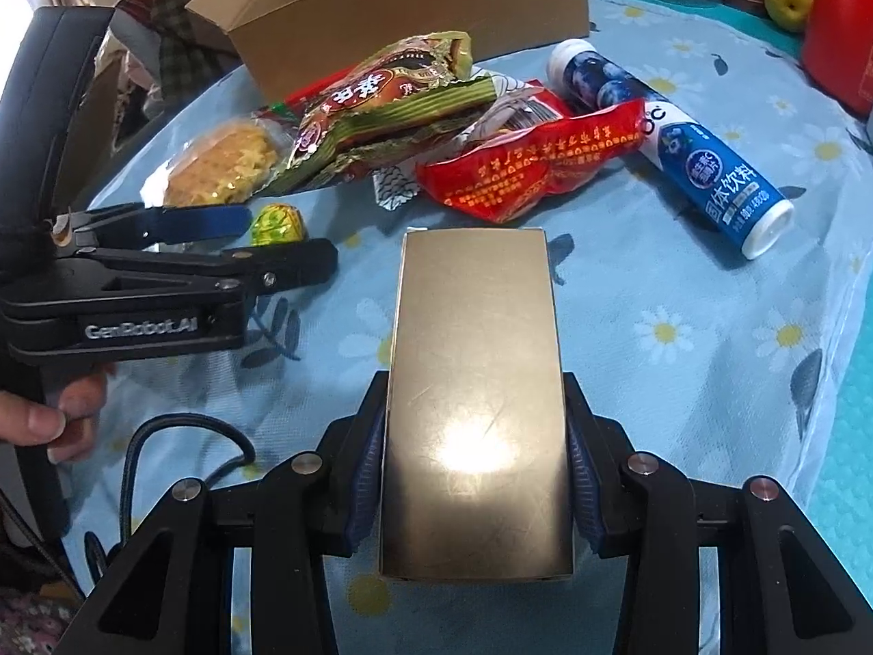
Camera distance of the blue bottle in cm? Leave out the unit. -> 14.5
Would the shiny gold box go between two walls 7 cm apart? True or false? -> True.
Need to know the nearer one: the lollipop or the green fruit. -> lollipop
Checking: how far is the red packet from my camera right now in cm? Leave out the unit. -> 15.2
